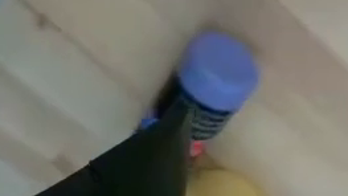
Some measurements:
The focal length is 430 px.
Prompt: Depth to the spot at pixel [127, 122], please. Tell me briefly.
Response: 24.3 centimeters.

Prompt: Let me know the depth of the purple cap at [218, 75]. Answer in a sentence.
Response: I'd say 17.8 centimeters.

Prompt: Depth reading at the spot at pixel [146, 60]? Tell me briefly.
Response: 21.4 centimeters or so.

Prompt: Which is closer to where the photo was taken from, the spot at pixel [143, 101] or the spot at pixel [207, 65]? Answer in a sentence.
Response: The spot at pixel [207, 65] is closest.

